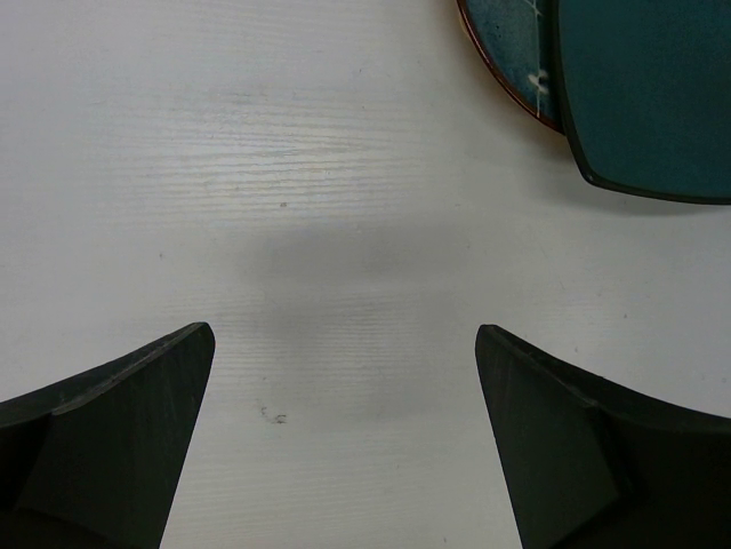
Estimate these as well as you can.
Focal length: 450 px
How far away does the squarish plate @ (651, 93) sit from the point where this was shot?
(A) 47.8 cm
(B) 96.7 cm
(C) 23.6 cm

C

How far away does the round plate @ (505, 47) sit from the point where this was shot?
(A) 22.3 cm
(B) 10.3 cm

A

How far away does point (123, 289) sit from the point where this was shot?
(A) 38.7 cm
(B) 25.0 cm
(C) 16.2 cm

B

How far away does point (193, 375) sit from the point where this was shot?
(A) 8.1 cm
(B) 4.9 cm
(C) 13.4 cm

C

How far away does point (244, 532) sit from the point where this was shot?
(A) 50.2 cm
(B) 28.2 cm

B

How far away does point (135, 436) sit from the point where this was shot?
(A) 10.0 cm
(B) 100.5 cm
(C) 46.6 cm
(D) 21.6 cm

A

